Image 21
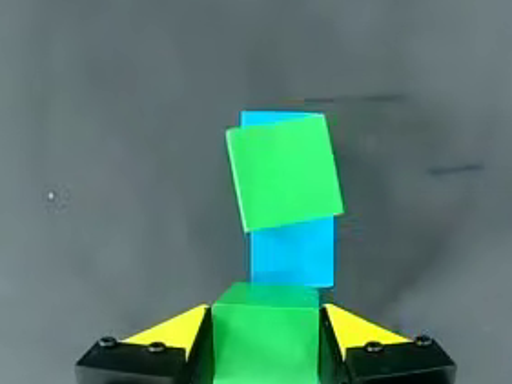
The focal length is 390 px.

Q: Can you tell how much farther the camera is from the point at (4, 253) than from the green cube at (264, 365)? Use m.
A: 0.060
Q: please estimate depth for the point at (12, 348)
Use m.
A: 0.162
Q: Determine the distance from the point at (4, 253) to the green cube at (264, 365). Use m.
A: 0.144
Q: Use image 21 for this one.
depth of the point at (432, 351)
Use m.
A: 0.068
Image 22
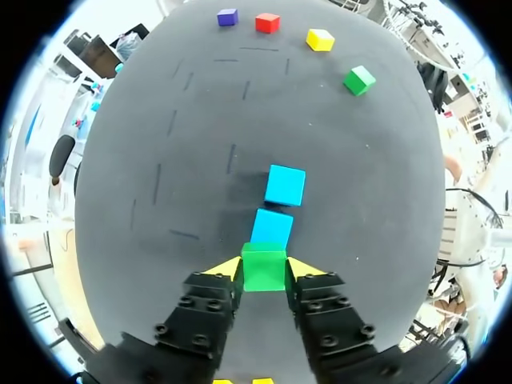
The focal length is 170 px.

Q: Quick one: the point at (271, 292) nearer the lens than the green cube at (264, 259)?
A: Nope
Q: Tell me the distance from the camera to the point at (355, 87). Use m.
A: 0.167
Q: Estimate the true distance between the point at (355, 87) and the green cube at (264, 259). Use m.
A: 0.231
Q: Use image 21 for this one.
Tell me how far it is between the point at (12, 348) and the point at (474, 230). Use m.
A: 0.245
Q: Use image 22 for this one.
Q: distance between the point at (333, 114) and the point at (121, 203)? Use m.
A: 0.289
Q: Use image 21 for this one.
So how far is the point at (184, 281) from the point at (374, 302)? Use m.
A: 0.086
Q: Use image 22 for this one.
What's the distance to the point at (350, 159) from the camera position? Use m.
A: 0.171
